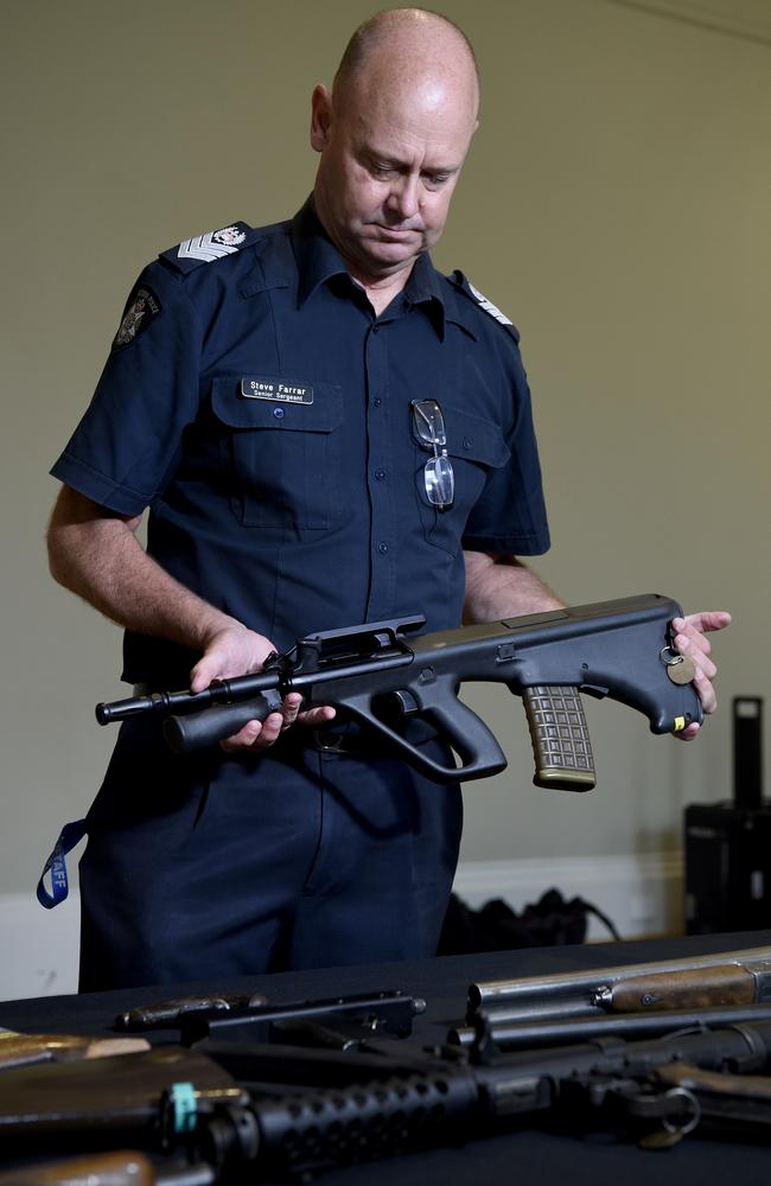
The estimate for the length of the short sleeve seen at x=139, y=400 is 0.25 m.
